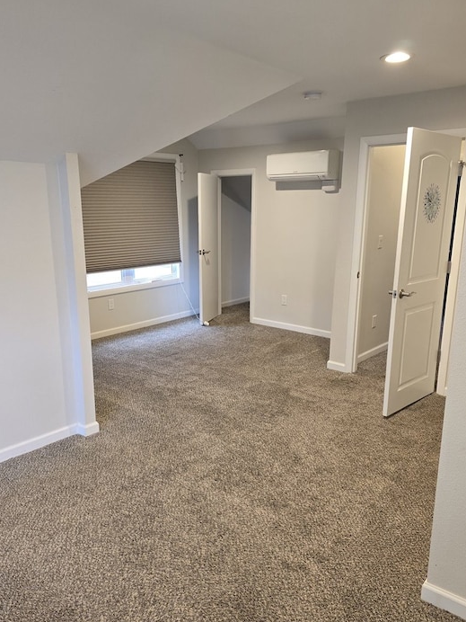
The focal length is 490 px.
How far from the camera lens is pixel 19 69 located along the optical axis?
7.10 ft

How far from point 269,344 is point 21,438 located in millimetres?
2980

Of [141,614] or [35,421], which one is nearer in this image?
[141,614]

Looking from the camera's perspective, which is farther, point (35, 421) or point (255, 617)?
point (35, 421)

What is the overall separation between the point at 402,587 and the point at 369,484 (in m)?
0.77

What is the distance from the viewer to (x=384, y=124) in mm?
4044

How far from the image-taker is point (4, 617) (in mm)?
1799

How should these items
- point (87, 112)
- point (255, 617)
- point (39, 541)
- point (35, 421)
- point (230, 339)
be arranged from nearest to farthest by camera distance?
point (255, 617)
point (39, 541)
point (87, 112)
point (35, 421)
point (230, 339)

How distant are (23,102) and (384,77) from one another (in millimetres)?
2310

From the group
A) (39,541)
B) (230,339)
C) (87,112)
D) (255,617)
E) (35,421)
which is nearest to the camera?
(255,617)

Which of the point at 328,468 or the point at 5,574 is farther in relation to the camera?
the point at 328,468

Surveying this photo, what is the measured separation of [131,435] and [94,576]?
131 cm

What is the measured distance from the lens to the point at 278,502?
2.56 metres

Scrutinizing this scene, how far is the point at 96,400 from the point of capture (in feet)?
12.7

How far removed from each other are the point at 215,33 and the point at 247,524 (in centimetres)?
245

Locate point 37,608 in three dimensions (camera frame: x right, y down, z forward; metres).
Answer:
(-0.77, 1.17, 1.84)

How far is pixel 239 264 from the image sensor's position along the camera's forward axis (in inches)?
288

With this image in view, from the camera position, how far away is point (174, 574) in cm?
204

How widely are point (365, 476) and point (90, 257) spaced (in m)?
3.87

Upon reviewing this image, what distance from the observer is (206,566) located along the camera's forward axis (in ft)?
6.85

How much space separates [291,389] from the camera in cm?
412

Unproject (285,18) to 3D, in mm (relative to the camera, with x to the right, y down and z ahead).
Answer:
(240, -1331, 2321)

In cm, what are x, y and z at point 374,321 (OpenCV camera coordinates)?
(143, 11, 499)
